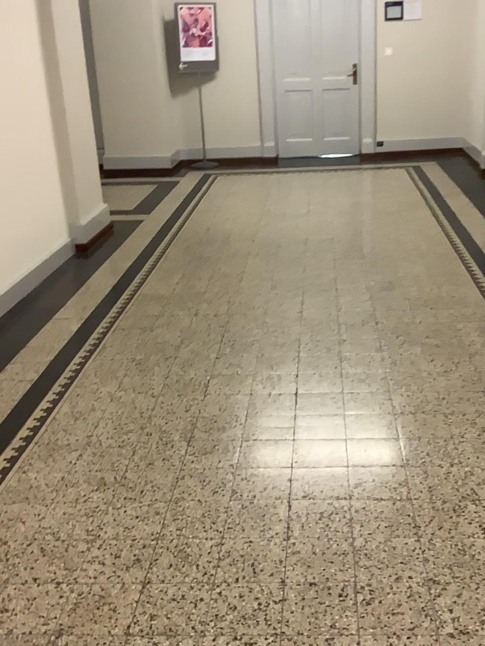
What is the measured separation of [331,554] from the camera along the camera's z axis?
7.71 ft

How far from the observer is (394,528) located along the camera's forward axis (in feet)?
8.02

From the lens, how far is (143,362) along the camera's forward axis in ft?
12.4

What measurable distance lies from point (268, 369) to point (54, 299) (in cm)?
172

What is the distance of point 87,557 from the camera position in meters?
2.42

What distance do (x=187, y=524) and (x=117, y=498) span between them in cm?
30

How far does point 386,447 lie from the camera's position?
9.53 ft

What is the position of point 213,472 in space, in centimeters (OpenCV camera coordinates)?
(-10, 53, 282)

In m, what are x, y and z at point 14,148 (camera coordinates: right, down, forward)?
(-1.39, -1.07, 4.79)

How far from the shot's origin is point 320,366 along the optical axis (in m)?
3.61

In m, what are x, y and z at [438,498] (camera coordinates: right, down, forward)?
(0.64, 0.57, 2.57)

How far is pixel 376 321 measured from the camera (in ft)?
13.4

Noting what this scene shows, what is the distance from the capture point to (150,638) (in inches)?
82.0

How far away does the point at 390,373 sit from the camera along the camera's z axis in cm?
349
